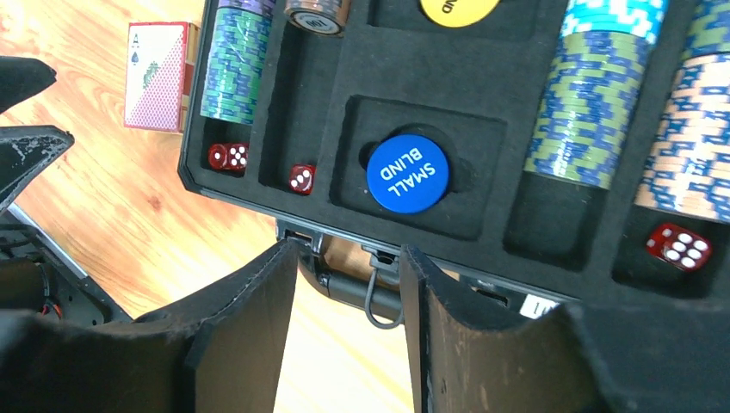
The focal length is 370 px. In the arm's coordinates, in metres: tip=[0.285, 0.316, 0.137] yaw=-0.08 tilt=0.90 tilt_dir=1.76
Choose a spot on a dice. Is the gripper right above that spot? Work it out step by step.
Dice: pixel (675, 244)
Going straight down, the gripper lands at: (390, 233)
Gap right in the image ≈ 0.138 m
Gap up in the image ≈ -0.004 m
Image right, in the arm's axes = (cos(yaw), sin(yaw)) = (cos(-0.08), sin(-0.08)) = (0.997, -0.080)
Image up, in the arm's axes = (-sin(yaw), cos(yaw)) = (0.080, 0.997)
Move = gap right × image right + gap up × image up = 0.138 × (0.997, -0.080) + (-0.004) × (0.080, 0.997) = (0.137, -0.015) m
Target = tip + move = (0.285, 0.316) + (0.137, -0.015) = (0.422, 0.301) m
Length of the move = √(0.137² + (-0.015)²) = 0.138 m
Lined up (within 0.02 m)? 0.138 ≥ 0.02, so no
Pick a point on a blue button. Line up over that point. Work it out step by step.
Blue button: pixel (409, 163)
Going straight down, the gripper lands at: (390, 233)
Gap right in the image ≈ 0.009 m
Gap up in the image ≈ 0.040 m
Image right, in the arm's axes = (cos(yaw), sin(yaw)) = (cos(-0.08), sin(-0.08)) = (0.997, -0.080)
Image up, in the arm's axes = (-sin(yaw), cos(yaw)) = (0.080, 0.997)
Move = gap right × image right + gap up × image up = 0.009 × (0.997, -0.080) + 0.040 × (0.080, 0.997) = (0.012, 0.039) m
Target = tip + move = (0.285, 0.316) + (0.012, 0.039) = (0.297, 0.355) m
Length of the move = √(0.012² + 0.039²) = 0.041 m
Lined up before the move (within 0.02 m)? 0.041 ≥ 0.02, so no
